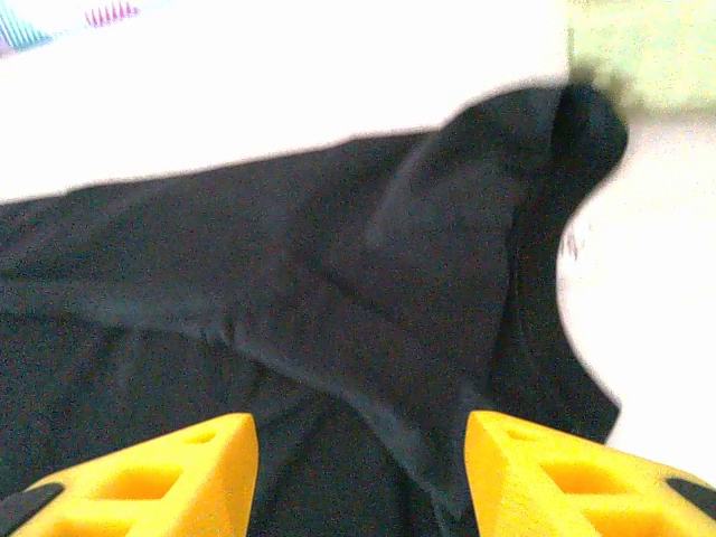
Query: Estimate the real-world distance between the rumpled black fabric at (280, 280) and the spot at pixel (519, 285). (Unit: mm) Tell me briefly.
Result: About 150 mm.
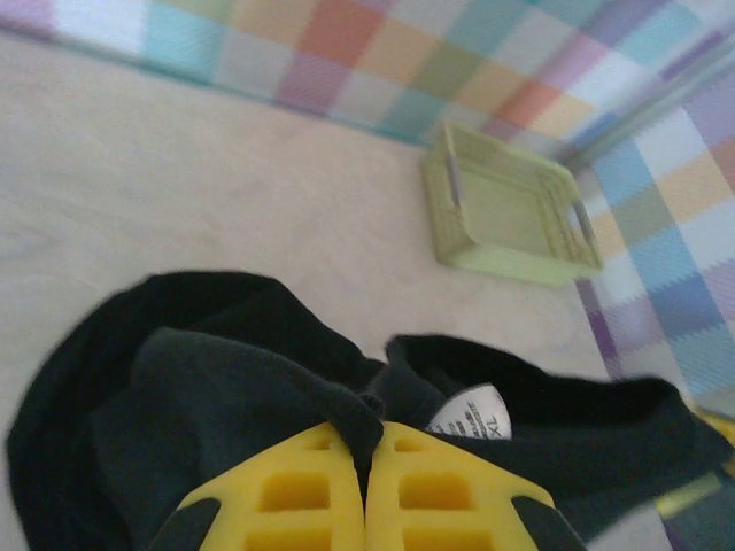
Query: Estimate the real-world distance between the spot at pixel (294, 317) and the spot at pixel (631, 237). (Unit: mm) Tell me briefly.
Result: About 660 mm.
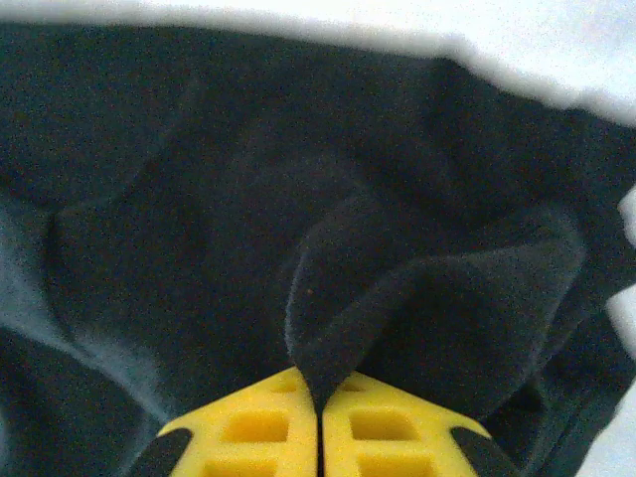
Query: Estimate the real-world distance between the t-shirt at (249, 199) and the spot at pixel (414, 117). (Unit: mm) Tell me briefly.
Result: About 79 mm.
